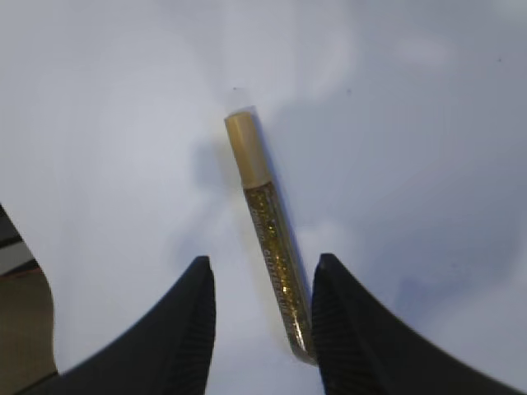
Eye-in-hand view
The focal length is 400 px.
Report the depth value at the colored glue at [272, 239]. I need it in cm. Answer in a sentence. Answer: From the lens, the colored glue at [272, 239] is about 18.1 cm away.
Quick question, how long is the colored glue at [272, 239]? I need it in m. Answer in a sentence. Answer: Along its longest axis, the colored glue at [272, 239] measures 0.127 m.
